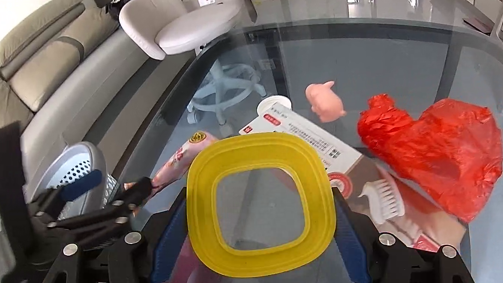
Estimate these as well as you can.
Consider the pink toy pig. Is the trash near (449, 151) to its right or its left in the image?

right

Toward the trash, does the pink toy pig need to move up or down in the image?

down

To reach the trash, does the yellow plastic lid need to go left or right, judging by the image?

right

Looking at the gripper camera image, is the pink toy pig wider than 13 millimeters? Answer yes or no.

Yes

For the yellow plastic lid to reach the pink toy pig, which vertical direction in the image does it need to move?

up

